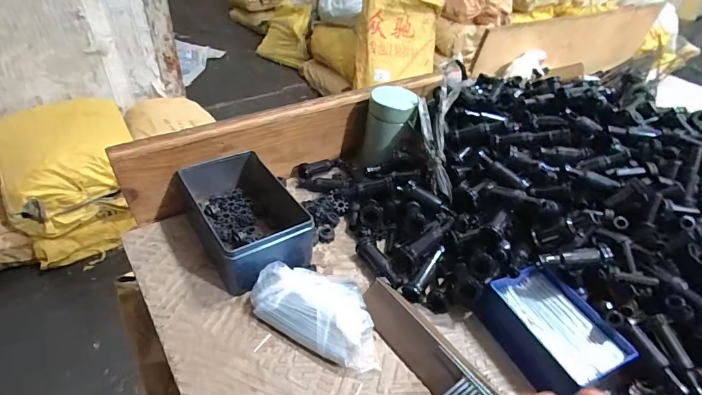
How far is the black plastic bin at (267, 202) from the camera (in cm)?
44.5
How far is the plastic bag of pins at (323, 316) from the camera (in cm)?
37.4
